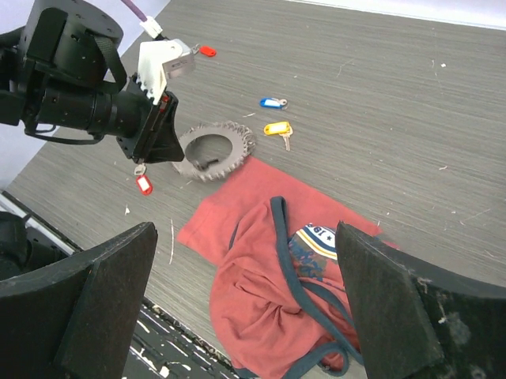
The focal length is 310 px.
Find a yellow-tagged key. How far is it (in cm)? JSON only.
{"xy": [278, 128], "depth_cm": 55.8}
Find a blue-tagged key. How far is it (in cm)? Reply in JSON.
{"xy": [267, 102], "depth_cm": 59.6}
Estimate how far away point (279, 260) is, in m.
0.401
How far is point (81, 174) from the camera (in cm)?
64.0
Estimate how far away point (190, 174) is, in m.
0.567
